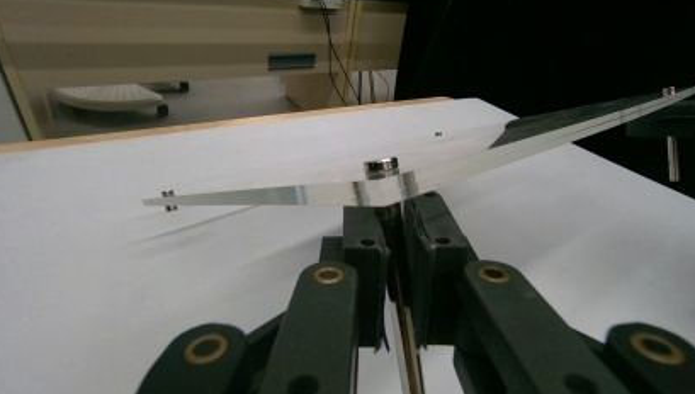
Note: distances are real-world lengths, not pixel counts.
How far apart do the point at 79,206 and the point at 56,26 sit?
1.085 m

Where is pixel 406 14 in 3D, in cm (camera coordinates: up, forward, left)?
(71.7, 143.0, -23.4)

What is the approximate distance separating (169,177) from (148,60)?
3.549ft

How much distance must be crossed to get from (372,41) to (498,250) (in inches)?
55.59

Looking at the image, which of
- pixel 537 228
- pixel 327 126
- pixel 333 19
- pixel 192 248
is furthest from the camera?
pixel 333 19

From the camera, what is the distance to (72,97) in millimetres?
1516

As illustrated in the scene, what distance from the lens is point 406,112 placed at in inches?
21.62

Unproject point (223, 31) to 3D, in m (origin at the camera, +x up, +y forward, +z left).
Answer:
(0.572, 1.261, 0.427)

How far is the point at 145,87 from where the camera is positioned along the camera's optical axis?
182.7 centimetres

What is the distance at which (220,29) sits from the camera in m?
1.255

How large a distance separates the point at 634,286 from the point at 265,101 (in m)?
1.902

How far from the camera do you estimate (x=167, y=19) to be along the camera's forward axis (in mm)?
1158

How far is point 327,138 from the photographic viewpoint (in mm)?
442

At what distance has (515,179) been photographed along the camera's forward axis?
16.69 inches

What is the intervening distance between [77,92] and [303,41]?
3.224 feet

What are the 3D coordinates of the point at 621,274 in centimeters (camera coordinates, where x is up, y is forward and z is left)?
(-6.6, 30.8, -23.3)

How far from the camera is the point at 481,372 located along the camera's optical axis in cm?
6.5

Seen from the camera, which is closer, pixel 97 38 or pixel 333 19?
pixel 97 38

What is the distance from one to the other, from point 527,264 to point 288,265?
19.6 centimetres

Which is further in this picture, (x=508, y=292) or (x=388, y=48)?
(x=388, y=48)

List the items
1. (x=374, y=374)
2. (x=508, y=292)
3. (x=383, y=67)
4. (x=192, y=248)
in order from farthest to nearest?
(x=383, y=67), (x=192, y=248), (x=374, y=374), (x=508, y=292)

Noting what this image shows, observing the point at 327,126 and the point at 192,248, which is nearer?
the point at 192,248

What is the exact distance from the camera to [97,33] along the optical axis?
1.089 metres
